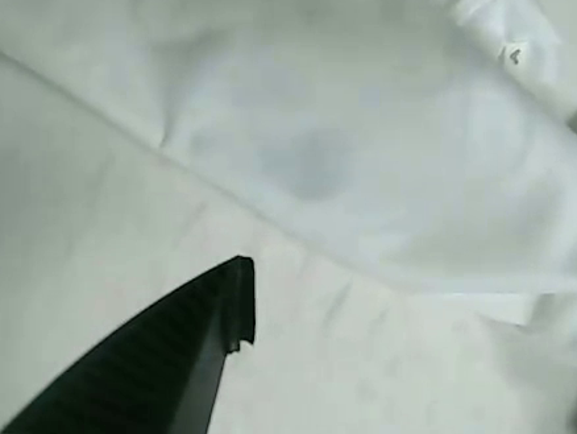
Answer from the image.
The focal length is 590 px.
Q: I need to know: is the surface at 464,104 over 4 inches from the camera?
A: Yes
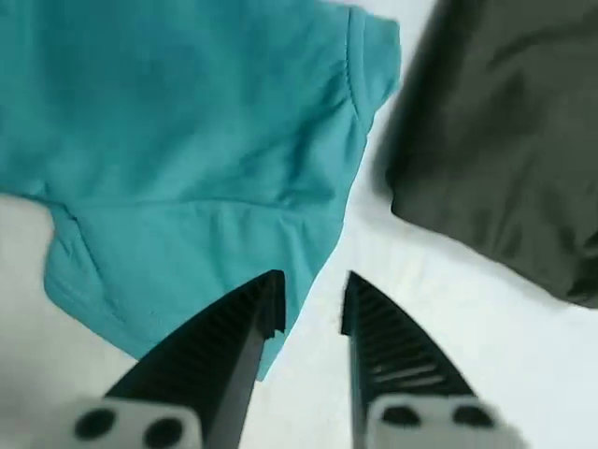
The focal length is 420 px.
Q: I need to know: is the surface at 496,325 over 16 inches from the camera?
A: No
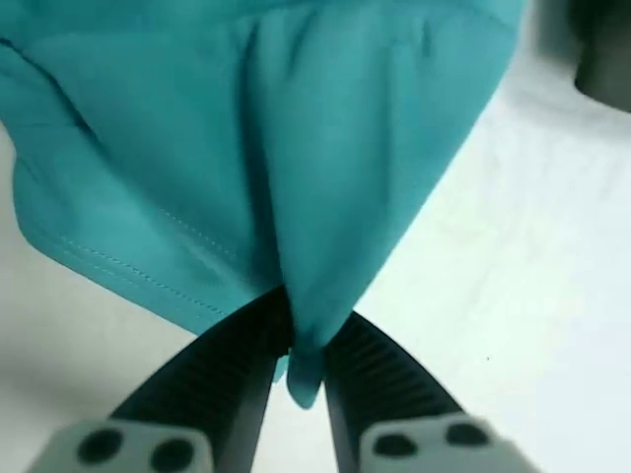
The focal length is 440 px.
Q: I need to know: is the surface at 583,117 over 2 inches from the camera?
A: Yes
